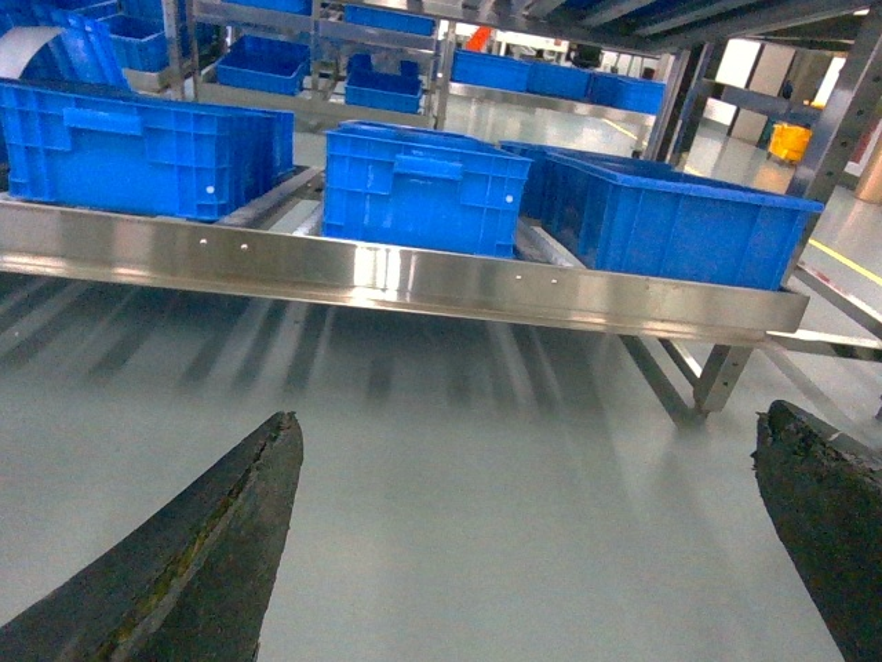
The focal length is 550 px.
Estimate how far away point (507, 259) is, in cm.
85.1
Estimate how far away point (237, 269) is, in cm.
82.8
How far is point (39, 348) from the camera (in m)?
1.069
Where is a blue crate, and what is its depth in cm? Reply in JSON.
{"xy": [671, 224], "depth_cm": 87.1}
